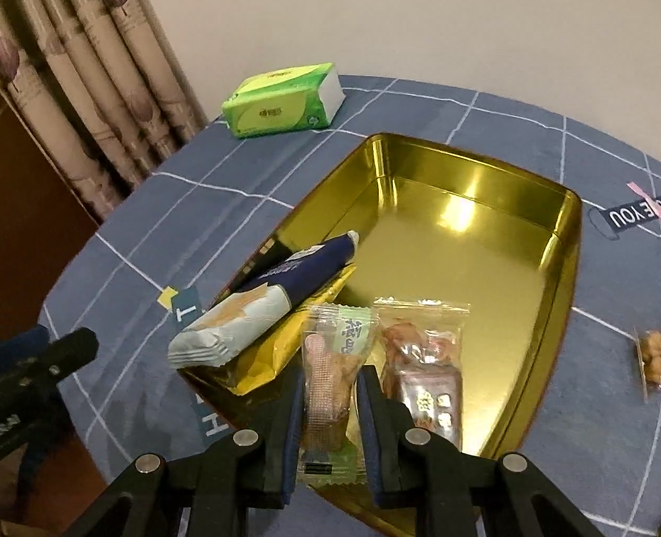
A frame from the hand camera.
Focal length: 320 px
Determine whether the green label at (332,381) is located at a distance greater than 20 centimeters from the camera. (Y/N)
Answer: N
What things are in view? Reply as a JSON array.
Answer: ["gold tray", "snack packets", "green tissue pack", "blue tablecloth", "table", "curtain", "black gripper", "wall"]
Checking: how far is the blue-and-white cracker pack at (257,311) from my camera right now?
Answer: Looks like 14.1 centimeters.
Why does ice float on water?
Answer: Ice floats because it is less dense than liquid water.
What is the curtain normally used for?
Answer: Covering a window
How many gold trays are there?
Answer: There is one gold tray.
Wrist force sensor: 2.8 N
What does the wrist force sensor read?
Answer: 2.8 N
